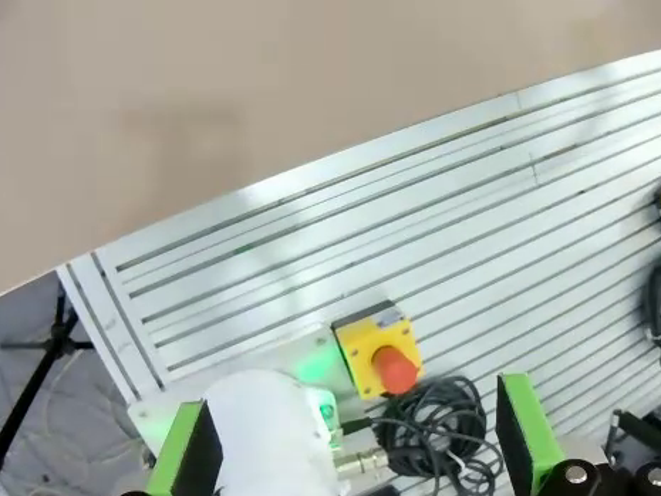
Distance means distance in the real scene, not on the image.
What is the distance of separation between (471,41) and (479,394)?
1.485 feet

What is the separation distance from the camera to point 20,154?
315 millimetres

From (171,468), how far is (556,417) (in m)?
0.719

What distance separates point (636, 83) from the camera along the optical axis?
58.0cm

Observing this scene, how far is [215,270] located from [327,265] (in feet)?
0.384

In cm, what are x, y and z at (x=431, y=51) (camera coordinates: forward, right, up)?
(37.1, 7.6, 15.0)

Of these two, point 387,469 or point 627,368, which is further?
point 627,368

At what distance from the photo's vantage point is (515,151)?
563 mm

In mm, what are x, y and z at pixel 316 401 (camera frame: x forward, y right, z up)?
(538, -16, -164)

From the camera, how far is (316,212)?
0.527 m

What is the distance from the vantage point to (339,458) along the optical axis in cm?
53.9

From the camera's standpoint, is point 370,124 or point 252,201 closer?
point 370,124

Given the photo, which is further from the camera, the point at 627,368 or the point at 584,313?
the point at 627,368

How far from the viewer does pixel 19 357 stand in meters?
1.210

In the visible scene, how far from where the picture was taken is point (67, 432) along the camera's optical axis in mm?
1265

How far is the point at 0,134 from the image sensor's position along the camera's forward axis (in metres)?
0.307

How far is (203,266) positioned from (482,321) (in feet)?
1.106

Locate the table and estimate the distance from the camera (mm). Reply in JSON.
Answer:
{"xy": [249, 47], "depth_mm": 338}
